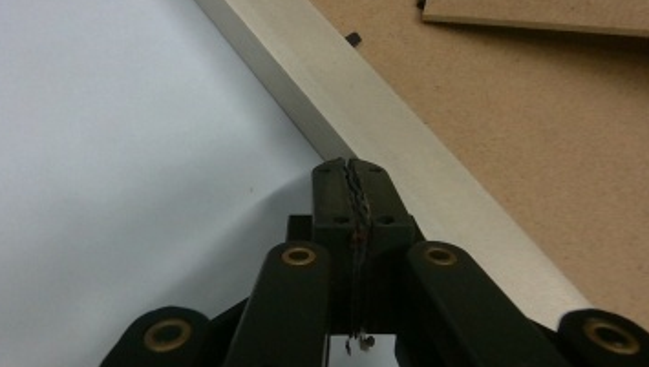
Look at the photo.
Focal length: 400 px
Prompt: Estimate how far from the lens the spot at (22,154) is. Give it in cm.
Response: 13.0

Prompt: Quick one: depth of the spot at (624,269) in cm?
Response: 16.2

Prompt: What's the camera depth reading for the spot at (351,179) in cm?
Response: 10.3

Prompt: If I'm looking through this camera, how far away is the spot at (70,59) in cm?
Response: 14.7

